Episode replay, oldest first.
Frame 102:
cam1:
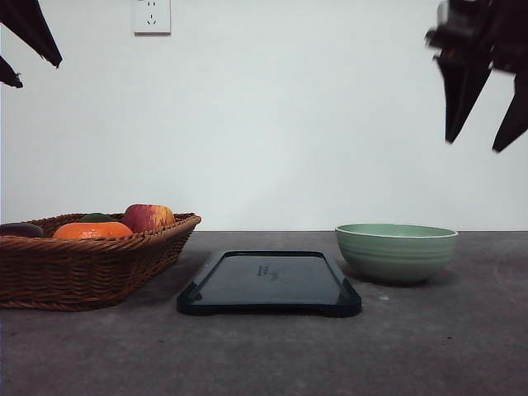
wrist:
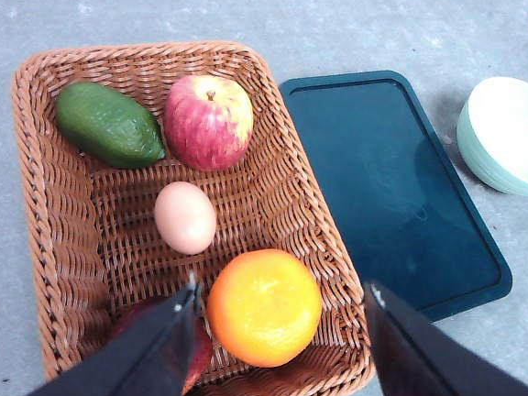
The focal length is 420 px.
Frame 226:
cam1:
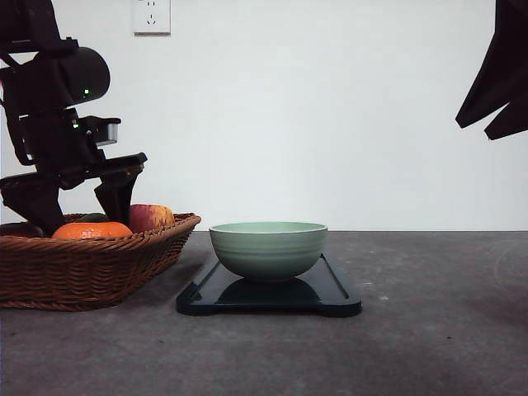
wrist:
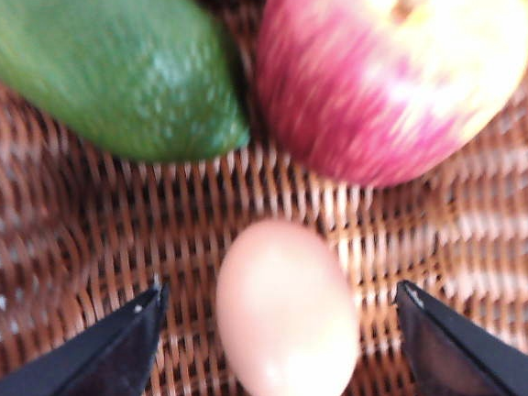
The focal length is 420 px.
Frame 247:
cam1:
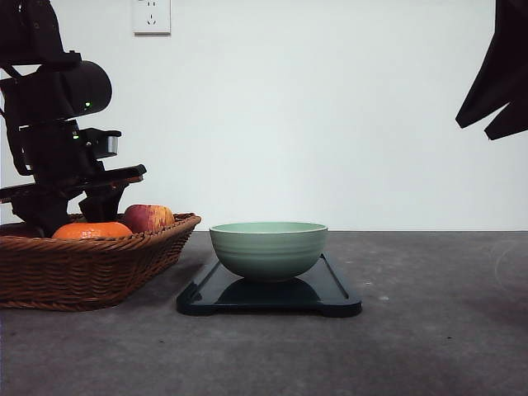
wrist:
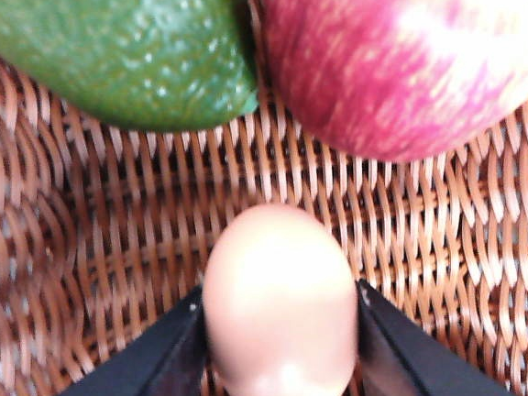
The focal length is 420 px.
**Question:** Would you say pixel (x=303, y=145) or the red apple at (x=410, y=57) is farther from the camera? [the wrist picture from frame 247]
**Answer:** Pixel (x=303, y=145).

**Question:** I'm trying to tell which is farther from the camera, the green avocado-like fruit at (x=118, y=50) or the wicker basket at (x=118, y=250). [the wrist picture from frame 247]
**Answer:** The wicker basket.

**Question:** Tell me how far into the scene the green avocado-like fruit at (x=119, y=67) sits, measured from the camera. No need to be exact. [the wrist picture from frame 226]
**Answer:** Approx. 10cm.

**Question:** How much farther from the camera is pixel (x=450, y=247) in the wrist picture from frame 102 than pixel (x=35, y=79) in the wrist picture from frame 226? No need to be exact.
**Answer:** 29cm.

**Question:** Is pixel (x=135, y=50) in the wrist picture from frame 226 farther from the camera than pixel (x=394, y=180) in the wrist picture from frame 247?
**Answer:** No.

